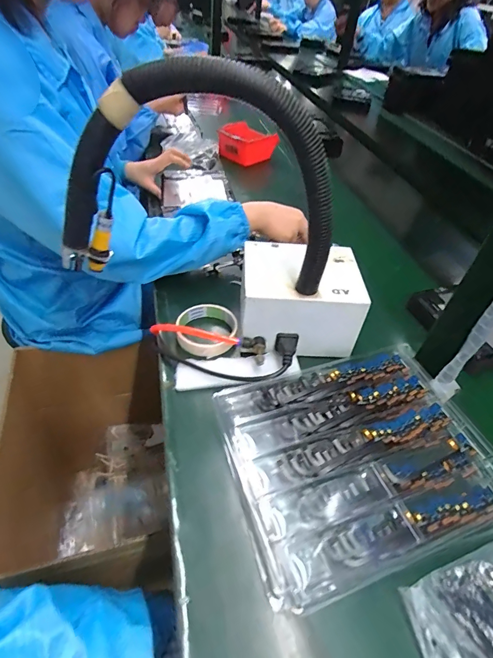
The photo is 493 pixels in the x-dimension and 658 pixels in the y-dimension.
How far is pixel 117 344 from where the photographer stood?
0.749 meters

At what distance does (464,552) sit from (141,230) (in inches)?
21.60

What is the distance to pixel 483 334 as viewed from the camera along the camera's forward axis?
16.20 inches

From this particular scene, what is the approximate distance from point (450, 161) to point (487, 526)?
122.0 cm

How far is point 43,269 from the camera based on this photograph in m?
0.665

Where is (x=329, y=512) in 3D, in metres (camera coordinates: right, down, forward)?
(0.080, 0.177, 0.358)

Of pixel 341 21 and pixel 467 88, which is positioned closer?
pixel 467 88

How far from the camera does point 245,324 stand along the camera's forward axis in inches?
18.80

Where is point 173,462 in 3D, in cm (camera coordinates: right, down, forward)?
(-7.8, 14.2, 39.7)

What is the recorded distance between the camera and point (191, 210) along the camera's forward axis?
1.907ft

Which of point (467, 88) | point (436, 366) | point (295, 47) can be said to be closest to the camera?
point (436, 366)

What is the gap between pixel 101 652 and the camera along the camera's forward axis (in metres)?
0.389

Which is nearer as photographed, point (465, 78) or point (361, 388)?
point (361, 388)

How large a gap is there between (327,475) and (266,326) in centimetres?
19.2

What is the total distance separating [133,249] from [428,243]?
125.6 cm

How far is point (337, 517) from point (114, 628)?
11.45 inches

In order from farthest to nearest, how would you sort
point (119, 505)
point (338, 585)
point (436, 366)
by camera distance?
1. point (119, 505)
2. point (436, 366)
3. point (338, 585)

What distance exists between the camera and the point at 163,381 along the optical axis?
474 mm

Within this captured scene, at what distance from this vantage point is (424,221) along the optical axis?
1421 millimetres

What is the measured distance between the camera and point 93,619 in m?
0.425

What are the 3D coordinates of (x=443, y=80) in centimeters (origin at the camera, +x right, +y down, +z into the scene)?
(62.9, -79.3, 118.8)

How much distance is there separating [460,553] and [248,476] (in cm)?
21.0
